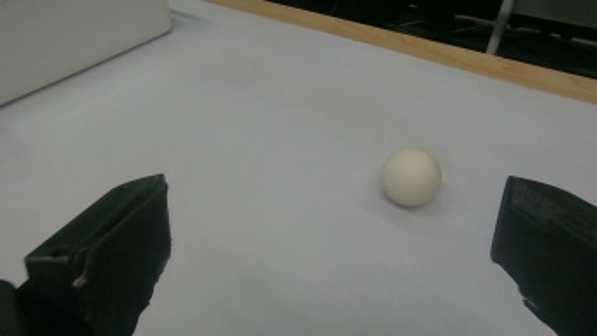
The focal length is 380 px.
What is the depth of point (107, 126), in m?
0.34
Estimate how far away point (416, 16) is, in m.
2.03
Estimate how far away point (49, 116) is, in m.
0.36
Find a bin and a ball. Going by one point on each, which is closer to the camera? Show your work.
Bin: pixel (40, 19), depth: about 36.2 cm
Ball: pixel (413, 176), depth: about 24.4 cm
Compare the depths: 24.4 < 36.2
Closer to the camera: ball
